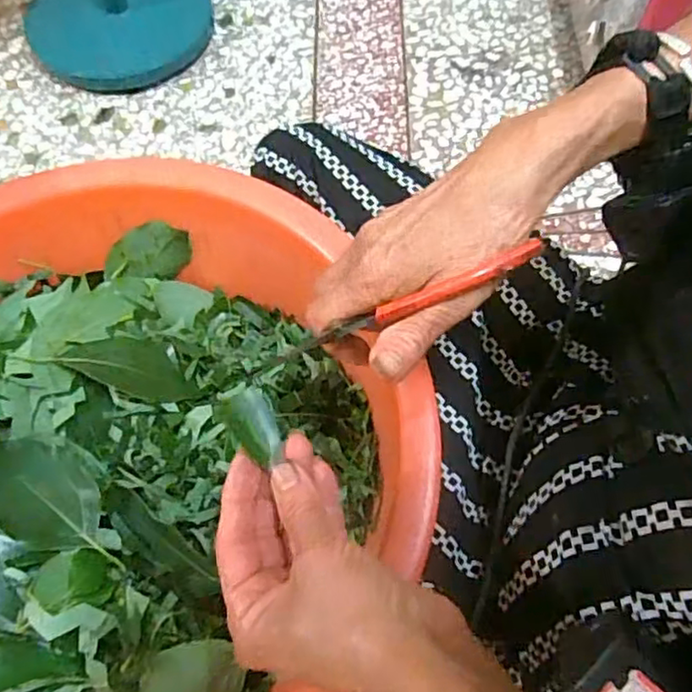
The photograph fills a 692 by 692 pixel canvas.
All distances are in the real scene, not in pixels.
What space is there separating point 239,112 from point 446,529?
867mm

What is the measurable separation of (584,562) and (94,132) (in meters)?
1.021

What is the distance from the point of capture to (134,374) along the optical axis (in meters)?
0.457

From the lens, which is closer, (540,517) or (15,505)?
(540,517)

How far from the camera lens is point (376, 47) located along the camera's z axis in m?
1.126

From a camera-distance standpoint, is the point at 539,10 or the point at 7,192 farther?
the point at 539,10

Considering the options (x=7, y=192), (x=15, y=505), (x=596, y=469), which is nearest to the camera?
(x=596, y=469)

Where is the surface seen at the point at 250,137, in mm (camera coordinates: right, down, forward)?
(-154, -337, 1040)

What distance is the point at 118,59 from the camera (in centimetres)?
107.7

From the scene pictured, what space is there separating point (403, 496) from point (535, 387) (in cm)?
12.6

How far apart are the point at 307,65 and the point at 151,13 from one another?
290 millimetres

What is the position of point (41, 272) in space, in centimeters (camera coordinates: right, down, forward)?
(-22.9, -5.5, 48.4)

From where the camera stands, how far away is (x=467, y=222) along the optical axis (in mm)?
274

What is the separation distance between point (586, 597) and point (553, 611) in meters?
0.021

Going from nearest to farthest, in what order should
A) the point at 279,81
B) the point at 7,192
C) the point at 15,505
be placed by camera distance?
the point at 15,505 < the point at 7,192 < the point at 279,81

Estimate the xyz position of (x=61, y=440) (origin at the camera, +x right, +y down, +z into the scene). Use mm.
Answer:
(-182, 60, 412)

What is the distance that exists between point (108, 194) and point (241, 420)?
244mm

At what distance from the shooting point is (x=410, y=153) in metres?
1.026

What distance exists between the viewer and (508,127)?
285 millimetres

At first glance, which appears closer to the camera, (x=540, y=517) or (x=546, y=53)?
(x=540, y=517)

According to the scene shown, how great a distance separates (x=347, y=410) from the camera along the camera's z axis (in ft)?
1.432

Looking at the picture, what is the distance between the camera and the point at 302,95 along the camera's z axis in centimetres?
107.6

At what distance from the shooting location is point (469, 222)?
0.898ft
